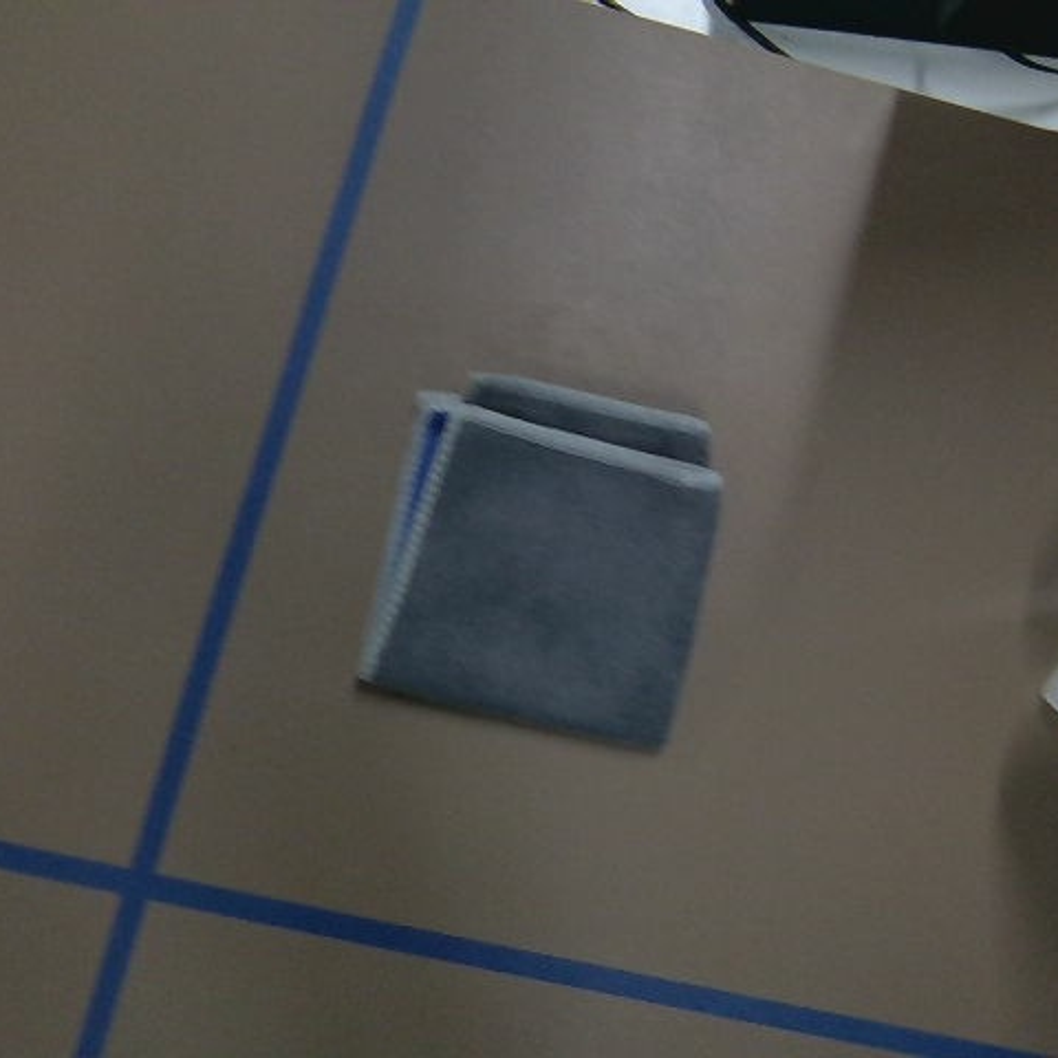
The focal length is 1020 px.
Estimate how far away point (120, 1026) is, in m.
0.381
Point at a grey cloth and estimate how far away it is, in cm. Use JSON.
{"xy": [545, 560], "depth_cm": 40.3}
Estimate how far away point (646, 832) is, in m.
0.407
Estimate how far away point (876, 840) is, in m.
0.416
